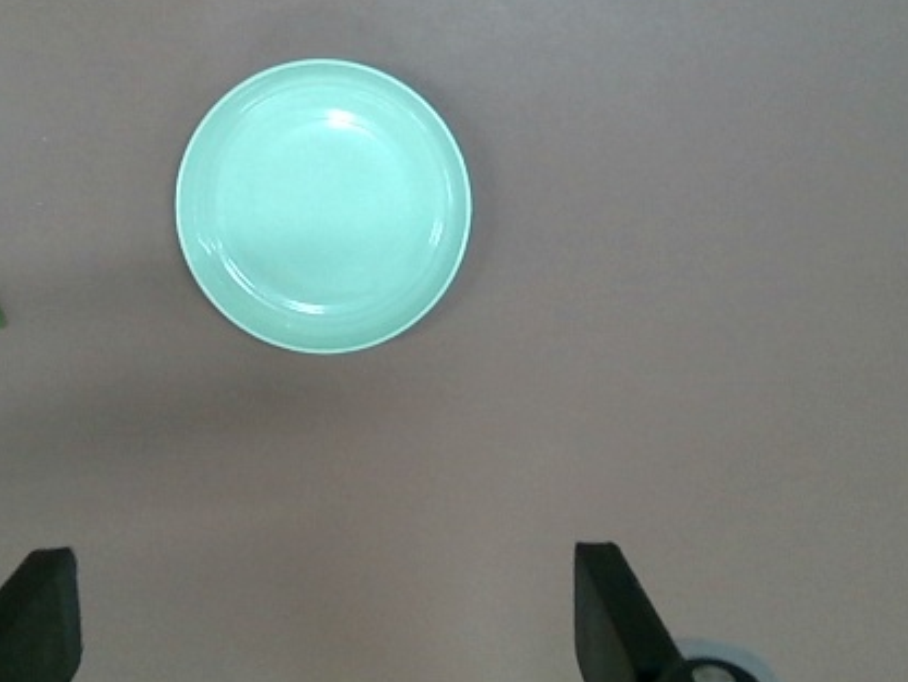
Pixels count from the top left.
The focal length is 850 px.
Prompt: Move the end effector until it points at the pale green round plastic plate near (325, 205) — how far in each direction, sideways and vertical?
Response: Left by 24 mm, up by 44 mm.

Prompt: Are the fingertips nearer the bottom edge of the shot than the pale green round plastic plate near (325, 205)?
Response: Yes.

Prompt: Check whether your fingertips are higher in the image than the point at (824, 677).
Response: Yes.

